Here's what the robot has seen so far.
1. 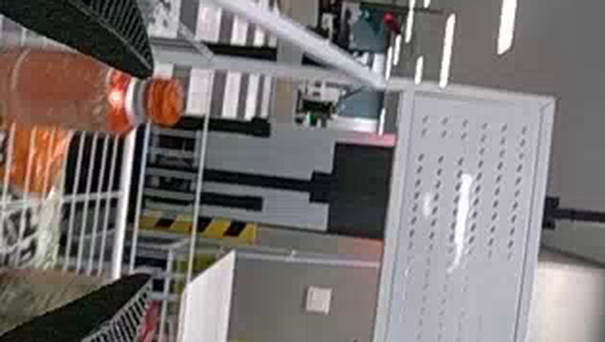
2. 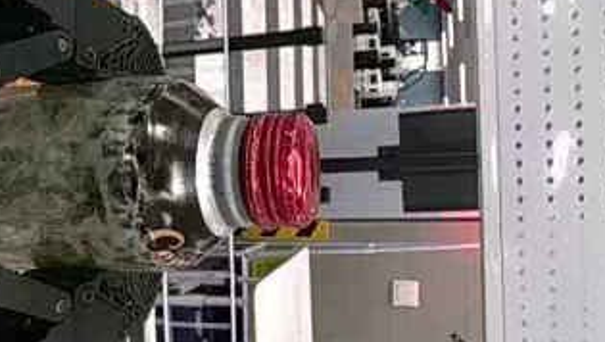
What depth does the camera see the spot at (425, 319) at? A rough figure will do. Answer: approx. 77in
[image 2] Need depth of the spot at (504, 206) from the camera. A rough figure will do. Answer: approx. 14in
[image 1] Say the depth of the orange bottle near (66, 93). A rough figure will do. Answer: approx. 12in
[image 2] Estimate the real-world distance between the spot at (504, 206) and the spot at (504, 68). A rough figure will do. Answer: approx. 5in
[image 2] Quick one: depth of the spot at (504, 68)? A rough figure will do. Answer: approx. 14in
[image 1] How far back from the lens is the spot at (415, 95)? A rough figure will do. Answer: approx. 20in
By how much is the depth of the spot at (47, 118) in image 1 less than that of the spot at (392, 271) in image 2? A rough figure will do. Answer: 67in
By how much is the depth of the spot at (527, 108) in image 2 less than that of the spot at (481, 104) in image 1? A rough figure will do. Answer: 6in
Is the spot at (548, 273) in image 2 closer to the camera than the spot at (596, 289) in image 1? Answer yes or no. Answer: yes
